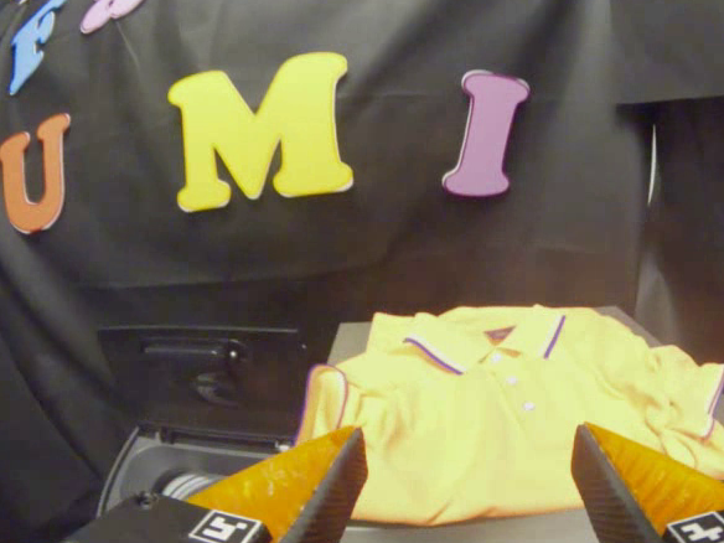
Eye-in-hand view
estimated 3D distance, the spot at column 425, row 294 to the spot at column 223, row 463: 546mm
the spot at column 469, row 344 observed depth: 384mm
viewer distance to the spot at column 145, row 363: 542mm
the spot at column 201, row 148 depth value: 718mm
